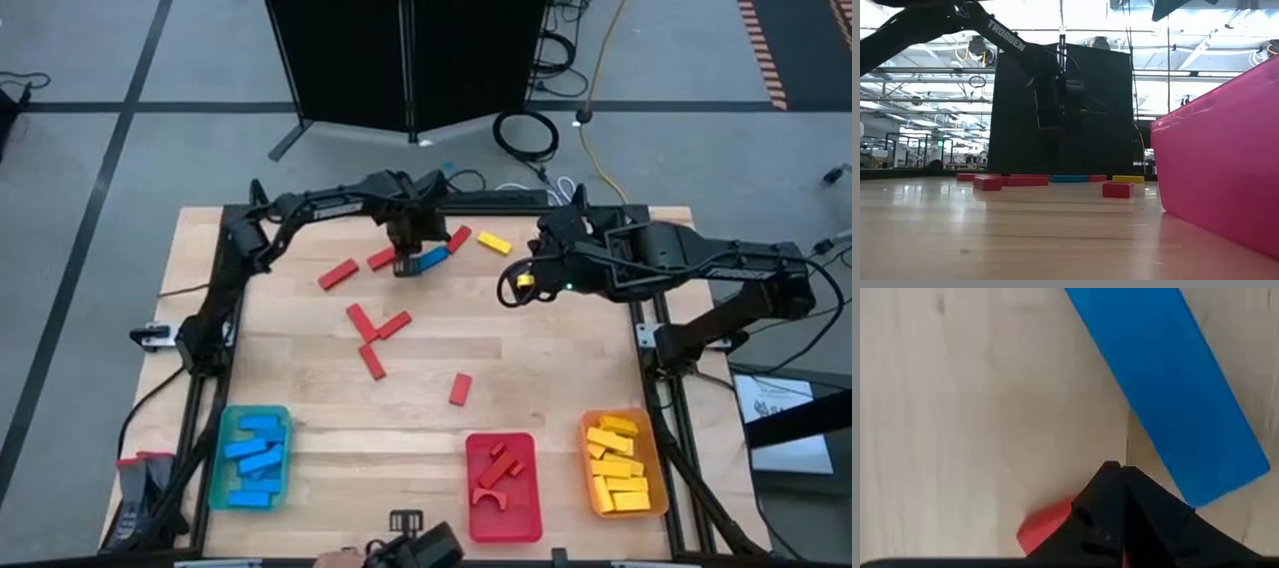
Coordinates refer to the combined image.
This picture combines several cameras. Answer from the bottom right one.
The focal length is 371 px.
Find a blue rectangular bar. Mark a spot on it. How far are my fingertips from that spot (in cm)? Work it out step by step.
Where the fingertips would meet: pixel (1126, 483), depth ≈ 11.0 cm
Blue rectangular bar: pixel (1159, 358), depth ≈ 10.5 cm
Forward = object depth - fingertip depth = 10.5 - 11.0 = -0.5 cm
Right of the fingertips ≈ 0.9 cm
Down from the fingertips ≈ -3.6 cm
Straight-line distance = √(forward² + right² + down²) = √((-0.5)² + 0.9² + (-3.6)²) = 3.7 cm
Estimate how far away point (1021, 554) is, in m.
0.141
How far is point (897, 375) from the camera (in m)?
0.130
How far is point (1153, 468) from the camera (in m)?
0.131
